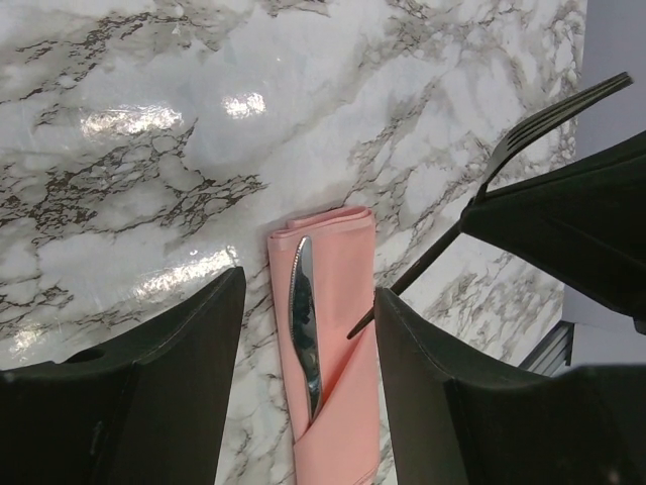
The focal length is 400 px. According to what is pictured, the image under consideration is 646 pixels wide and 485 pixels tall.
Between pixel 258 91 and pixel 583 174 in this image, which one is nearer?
pixel 583 174

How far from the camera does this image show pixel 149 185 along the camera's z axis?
0.20 m

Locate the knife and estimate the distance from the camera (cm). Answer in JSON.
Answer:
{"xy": [303, 322], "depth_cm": 27.3}

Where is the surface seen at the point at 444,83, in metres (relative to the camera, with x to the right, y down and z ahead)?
(0.107, -0.148, 0.354)

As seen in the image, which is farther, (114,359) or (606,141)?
(606,141)

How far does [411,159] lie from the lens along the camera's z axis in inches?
13.48

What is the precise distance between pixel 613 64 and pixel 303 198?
563mm

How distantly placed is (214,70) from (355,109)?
0.364 feet

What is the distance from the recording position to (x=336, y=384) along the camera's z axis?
0.30 metres

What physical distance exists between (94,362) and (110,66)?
16.1cm

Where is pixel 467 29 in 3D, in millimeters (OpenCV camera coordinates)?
(132, -202, 364)

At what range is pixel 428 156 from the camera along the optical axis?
358 millimetres

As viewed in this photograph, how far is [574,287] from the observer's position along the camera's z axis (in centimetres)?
17.4

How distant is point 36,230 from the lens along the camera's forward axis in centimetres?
17.7

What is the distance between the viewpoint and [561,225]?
16.8cm

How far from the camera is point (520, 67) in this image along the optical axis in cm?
44.1

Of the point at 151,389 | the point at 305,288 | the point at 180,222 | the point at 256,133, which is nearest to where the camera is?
the point at 151,389

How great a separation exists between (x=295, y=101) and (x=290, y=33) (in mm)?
40
